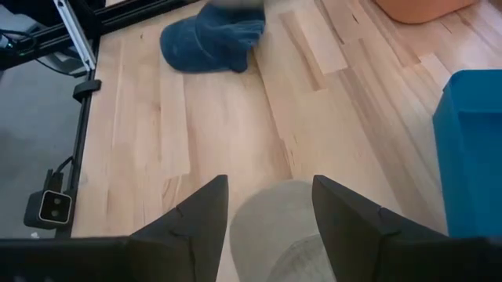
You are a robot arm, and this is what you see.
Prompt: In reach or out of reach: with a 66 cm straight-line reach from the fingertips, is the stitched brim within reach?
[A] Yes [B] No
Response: A

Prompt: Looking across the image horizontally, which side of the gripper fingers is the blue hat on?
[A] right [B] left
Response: B

